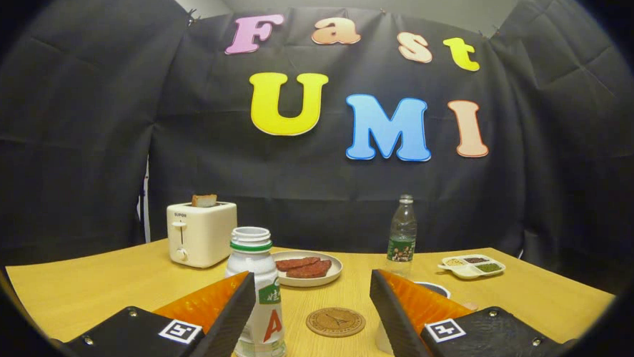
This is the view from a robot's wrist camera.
Pixel <458, 193> has a depth from the camera of 840 millimeters.
Looking through the camera, pixel <216, 222> is about 505 millimeters away.
Pixel <309, 192> has a depth from the camera of 835 millimeters.
Looking at pixel <291, 111> and pixel <372, 255>, what sits nearer the lens is pixel <372, 255>.
From where the picture was taken, pixel <309, 297> is about 361 millimeters away.
The estimated depth of pixel <224, 214> from the camera is 545 millimeters.
Measured in 3D, the distance from pixel <224, 214> to pixel <309, 297> is 316 millimeters.
